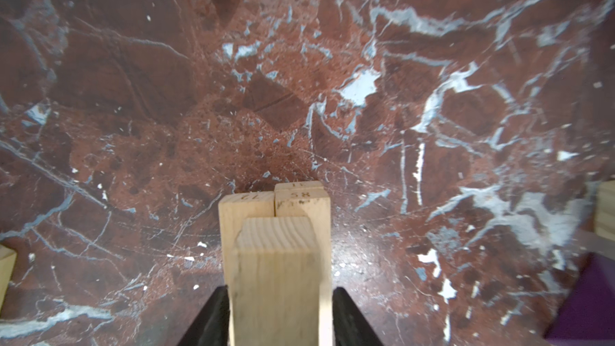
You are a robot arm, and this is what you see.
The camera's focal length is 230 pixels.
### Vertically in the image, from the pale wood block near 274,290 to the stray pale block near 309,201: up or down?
Up.

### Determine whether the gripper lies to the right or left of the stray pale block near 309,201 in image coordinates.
Left.

